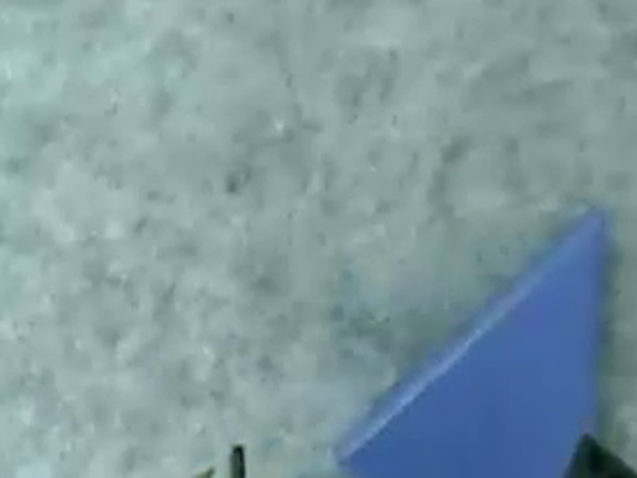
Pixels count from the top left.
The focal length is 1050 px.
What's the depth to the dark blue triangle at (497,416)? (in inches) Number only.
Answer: 5.1
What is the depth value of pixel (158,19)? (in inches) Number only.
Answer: 5.3
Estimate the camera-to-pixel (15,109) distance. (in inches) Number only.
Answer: 5.3
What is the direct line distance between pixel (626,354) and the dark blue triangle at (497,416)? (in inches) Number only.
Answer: 0.8
